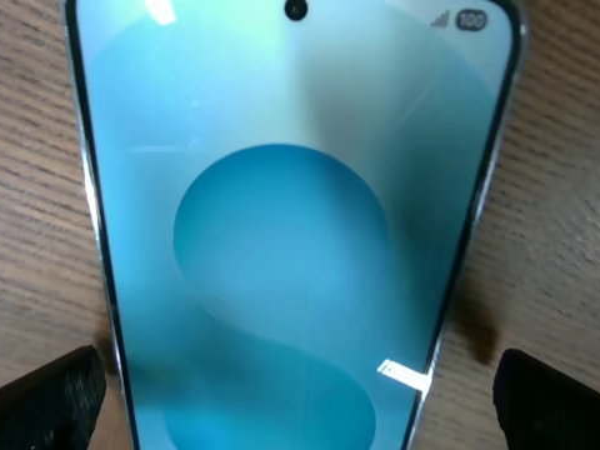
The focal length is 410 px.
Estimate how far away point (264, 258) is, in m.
0.079
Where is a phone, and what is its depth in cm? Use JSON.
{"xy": [289, 120], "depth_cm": 6.9}
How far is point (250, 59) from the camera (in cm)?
6.5
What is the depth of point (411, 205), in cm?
7.5
